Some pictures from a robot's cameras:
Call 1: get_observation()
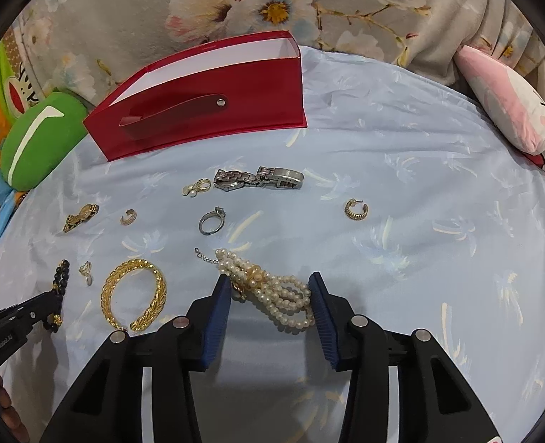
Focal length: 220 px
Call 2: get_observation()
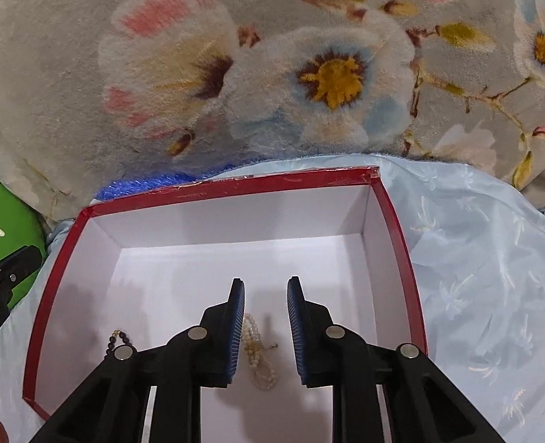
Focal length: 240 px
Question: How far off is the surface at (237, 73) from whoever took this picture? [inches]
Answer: The distance between the lens and the surface at (237, 73) is 8.3 inches.

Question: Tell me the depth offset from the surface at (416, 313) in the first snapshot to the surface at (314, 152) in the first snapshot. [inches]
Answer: Taking the surface at (416, 313) in the first snapshot as the reference, the surface at (314, 152) in the first snapshot is farther away by 4.4 inches.

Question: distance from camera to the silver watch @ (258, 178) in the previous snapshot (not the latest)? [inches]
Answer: The estimated depth of the silver watch @ (258, 178) in the previous snapshot (not the latest) from the camera is 7.4 inches.

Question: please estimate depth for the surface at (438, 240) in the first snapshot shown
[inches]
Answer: The range from the camera to the surface at (438, 240) in the first snapshot shown is 5.3 inches.

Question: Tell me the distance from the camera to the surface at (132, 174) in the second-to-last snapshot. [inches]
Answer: The range from the camera to the surface at (132, 174) in the second-to-last snapshot is 9.3 inches.

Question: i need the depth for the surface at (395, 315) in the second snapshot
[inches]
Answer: The range from the camera to the surface at (395, 315) in the second snapshot is 5.7 inches.

